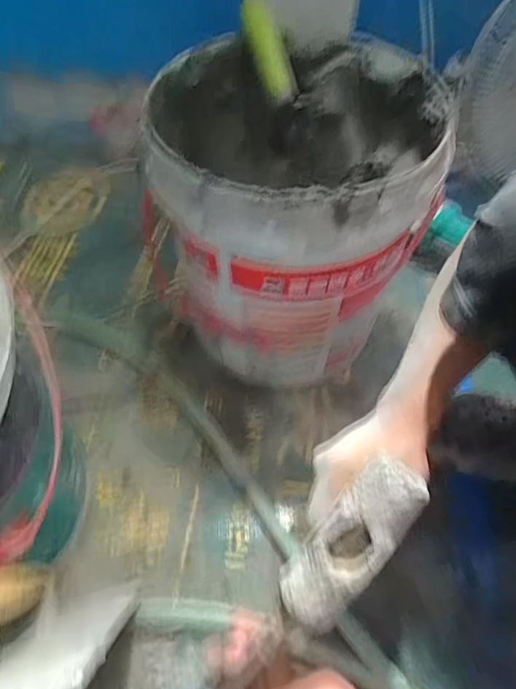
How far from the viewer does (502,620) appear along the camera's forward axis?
52.9 cm

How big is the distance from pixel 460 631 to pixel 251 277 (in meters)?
0.443

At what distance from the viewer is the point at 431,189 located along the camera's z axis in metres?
0.457

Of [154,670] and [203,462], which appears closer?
[154,670]

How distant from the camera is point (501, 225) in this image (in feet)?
1.003

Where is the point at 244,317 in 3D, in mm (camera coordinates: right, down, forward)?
(-16, -31, 554)

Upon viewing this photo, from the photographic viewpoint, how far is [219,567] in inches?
21.94

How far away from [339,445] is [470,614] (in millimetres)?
300

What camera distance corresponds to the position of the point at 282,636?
29.3 cm

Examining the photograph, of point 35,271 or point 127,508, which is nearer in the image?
point 127,508

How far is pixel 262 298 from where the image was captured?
0.521 metres

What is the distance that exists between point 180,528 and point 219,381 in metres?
0.232

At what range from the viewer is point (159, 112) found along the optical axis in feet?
1.719

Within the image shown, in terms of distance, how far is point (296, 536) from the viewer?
1.882ft

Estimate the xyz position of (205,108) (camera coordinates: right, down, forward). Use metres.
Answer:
(-0.063, -0.283, 0.576)

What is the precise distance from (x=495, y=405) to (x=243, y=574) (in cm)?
37.3

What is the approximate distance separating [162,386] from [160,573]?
0.792 ft

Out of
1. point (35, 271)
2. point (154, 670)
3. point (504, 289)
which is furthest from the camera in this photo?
point (35, 271)

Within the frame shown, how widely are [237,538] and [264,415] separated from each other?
16.5 cm

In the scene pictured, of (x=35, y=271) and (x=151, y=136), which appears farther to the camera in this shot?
(x=35, y=271)

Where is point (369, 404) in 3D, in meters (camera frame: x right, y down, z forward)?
(0.159, 0.086, 0.684)

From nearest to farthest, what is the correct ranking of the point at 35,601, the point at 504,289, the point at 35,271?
1. the point at 504,289
2. the point at 35,601
3. the point at 35,271

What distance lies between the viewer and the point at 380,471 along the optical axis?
268mm
